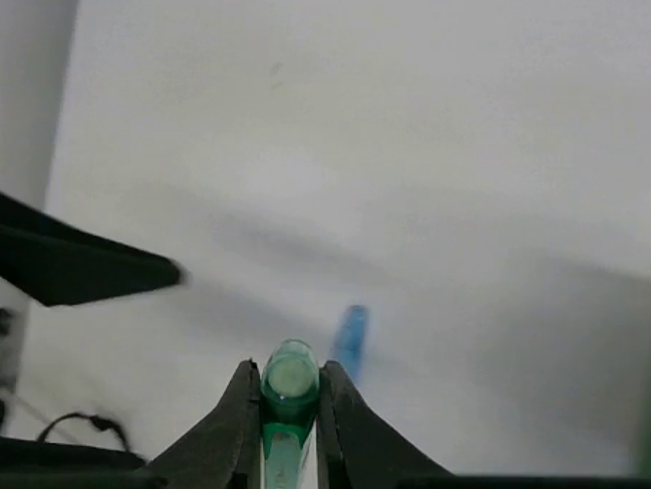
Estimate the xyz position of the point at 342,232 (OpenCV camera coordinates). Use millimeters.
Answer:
(15, -10, 503)

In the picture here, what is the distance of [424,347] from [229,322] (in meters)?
0.209

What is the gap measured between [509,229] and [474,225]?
0.026m

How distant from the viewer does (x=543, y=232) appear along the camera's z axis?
1.356 feet

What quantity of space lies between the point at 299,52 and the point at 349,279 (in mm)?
220

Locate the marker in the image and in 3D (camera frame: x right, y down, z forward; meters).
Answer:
[289,401], at (-0.008, 0.034, 0.119)

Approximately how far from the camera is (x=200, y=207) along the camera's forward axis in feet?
1.957

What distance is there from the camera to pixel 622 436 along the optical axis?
1.228 feet

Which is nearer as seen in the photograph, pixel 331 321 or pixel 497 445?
pixel 497 445

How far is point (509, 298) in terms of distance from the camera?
16.60 inches

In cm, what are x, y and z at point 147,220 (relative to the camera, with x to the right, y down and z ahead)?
(-20.3, -2.7, 64.1)

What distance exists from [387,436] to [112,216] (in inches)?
25.31

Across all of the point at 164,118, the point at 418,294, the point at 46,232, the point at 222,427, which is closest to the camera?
the point at 222,427

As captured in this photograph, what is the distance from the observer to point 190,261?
599 mm

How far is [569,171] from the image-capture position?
1.336 ft

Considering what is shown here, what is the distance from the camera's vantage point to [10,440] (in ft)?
0.557

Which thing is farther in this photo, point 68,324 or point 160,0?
point 68,324

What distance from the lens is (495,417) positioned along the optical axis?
420 millimetres
